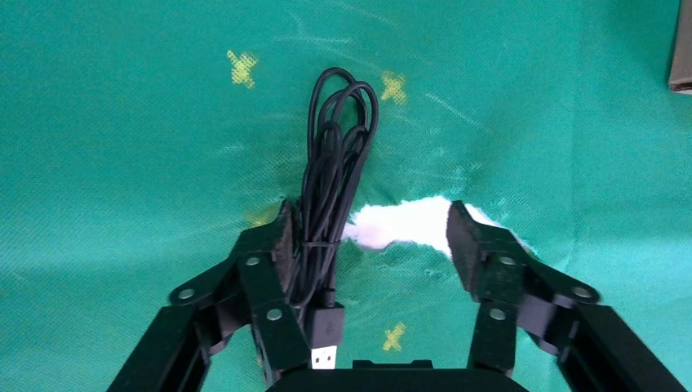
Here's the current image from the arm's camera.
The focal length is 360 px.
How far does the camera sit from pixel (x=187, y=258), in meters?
Somewhere near 0.158 m.

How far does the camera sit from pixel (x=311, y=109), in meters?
Somewhere near 0.154 m.

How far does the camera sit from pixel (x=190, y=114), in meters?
Somewhere near 0.148 m.

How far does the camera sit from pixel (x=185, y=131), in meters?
Somewhere near 0.149 m.

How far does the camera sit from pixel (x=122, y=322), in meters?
Somewhere near 0.158 m.

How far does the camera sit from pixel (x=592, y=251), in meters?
Somewhere near 0.190 m.

